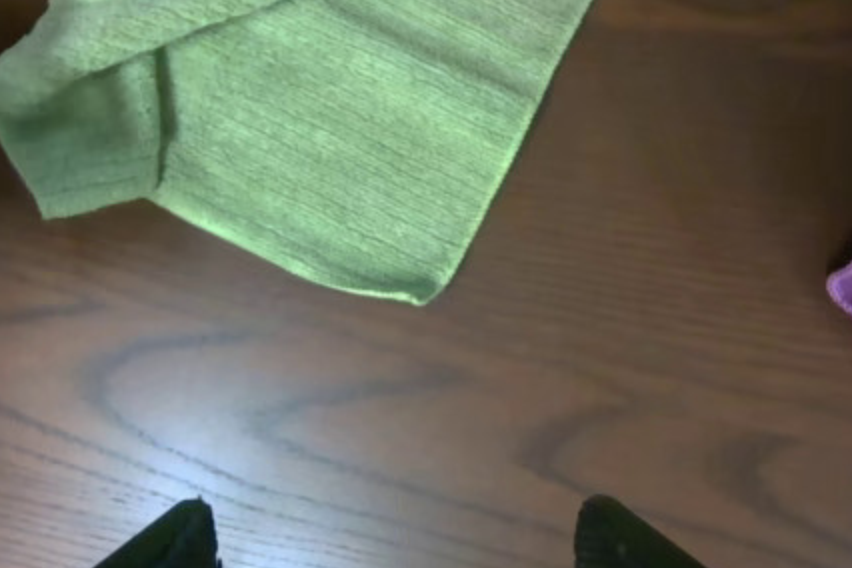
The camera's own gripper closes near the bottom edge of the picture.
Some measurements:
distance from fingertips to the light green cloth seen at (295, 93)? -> I'd put it at 279 mm.
